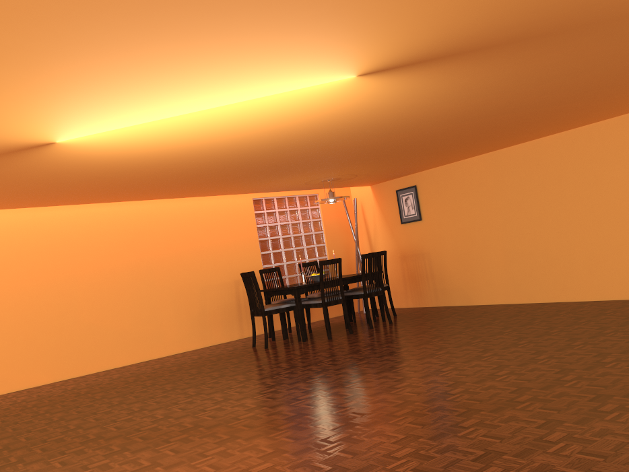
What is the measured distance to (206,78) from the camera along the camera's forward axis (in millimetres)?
2712

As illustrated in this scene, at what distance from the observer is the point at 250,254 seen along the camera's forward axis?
7.50m

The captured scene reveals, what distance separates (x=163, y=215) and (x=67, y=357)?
185cm

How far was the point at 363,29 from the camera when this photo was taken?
2409mm

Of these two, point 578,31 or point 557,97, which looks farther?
point 557,97

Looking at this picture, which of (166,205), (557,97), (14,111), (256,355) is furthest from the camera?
(166,205)

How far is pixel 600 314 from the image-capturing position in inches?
200

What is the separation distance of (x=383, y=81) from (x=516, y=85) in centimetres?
105

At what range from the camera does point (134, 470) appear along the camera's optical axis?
8.90 ft

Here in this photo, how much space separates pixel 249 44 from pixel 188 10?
418mm

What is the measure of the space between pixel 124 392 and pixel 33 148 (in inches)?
87.0

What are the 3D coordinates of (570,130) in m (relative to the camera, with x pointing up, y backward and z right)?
(1.04, -5.95, 2.55)

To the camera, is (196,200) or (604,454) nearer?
(604,454)

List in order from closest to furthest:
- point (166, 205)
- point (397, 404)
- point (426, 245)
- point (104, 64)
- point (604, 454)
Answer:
point (604, 454) → point (104, 64) → point (397, 404) → point (166, 205) → point (426, 245)

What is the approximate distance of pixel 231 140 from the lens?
13.4 ft

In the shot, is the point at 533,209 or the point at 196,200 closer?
the point at 533,209

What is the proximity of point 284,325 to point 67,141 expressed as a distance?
3.70 m

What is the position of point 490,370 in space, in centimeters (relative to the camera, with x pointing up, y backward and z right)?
(-81, -362, 107)

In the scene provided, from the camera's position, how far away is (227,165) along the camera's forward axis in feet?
16.5

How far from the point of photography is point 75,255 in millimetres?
6235

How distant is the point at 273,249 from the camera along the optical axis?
7741mm

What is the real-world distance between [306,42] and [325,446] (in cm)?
174

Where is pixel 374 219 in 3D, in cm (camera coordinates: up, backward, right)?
(22, -831, 83)
